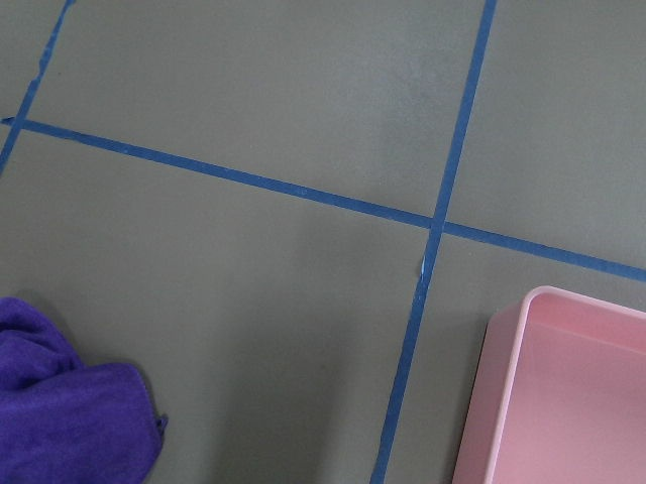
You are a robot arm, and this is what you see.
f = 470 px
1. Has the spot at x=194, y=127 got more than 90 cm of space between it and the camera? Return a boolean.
False
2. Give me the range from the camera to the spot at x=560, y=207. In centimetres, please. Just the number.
38.8
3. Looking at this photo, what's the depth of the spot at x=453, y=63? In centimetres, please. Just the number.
42.0
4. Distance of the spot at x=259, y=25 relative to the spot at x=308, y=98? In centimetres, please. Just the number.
9.0
